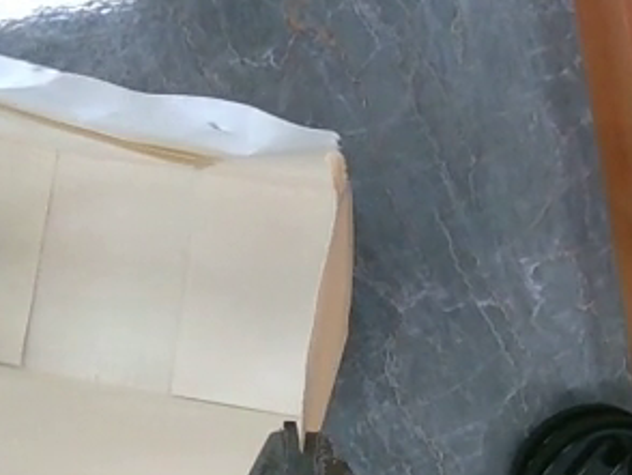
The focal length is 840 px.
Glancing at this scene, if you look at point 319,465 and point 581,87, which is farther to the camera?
point 581,87

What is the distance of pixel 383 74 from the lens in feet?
1.442

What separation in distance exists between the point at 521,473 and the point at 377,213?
0.519 feet

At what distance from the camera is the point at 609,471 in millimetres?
446

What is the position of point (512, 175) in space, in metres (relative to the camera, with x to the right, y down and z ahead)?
(0.104, -0.032, 0.452)

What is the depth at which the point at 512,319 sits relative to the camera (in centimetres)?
45.6

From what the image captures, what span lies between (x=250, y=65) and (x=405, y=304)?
5.71 inches

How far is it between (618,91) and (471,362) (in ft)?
0.513

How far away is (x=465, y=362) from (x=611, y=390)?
89 mm

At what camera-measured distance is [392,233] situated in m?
0.444

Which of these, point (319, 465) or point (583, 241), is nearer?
point (319, 465)

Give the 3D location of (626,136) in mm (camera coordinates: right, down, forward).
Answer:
(155, -50, 428)

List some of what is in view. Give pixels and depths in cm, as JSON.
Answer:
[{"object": "grey table", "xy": [448, 142], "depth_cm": 44.6}]

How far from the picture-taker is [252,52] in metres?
0.429

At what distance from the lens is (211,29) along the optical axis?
0.426 m

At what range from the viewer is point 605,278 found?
46.3cm

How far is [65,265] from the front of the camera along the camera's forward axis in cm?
31.7
